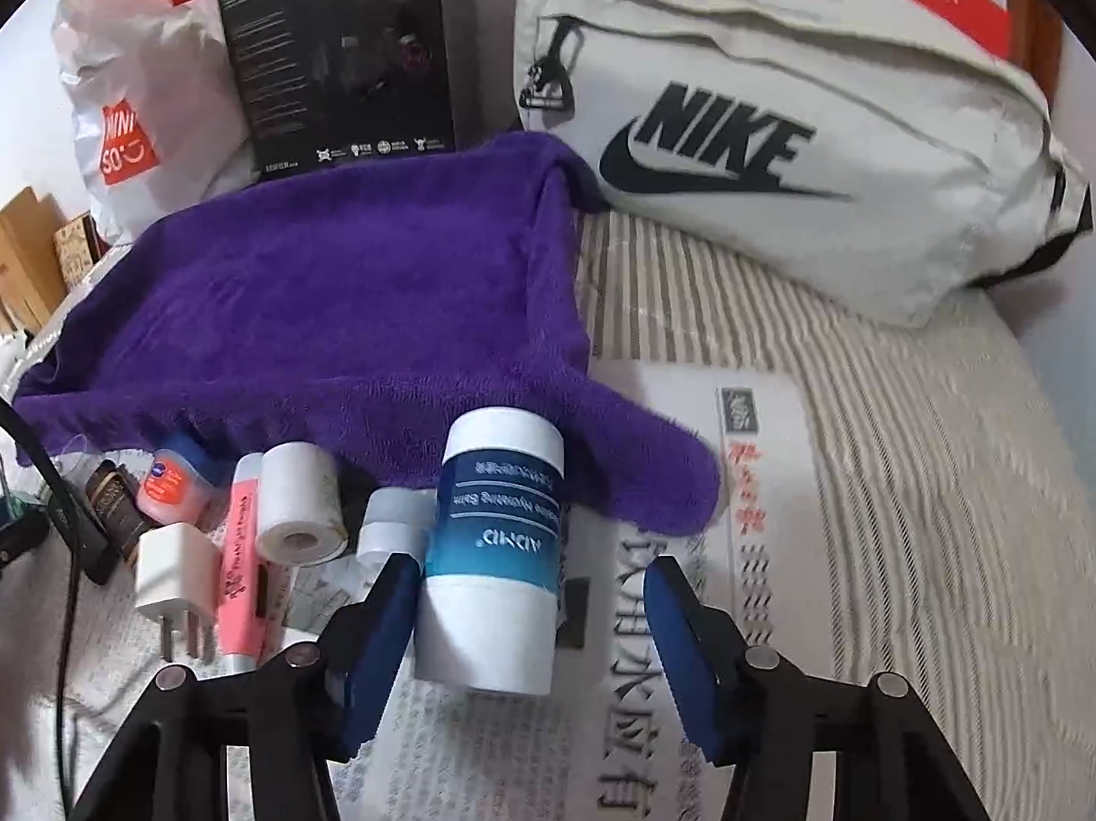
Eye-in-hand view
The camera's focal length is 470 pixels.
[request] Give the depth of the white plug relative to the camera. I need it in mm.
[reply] It's about 117 mm away.
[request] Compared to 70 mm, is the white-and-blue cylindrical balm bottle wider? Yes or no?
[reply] No
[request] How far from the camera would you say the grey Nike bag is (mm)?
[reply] I'd estimate 161 mm.
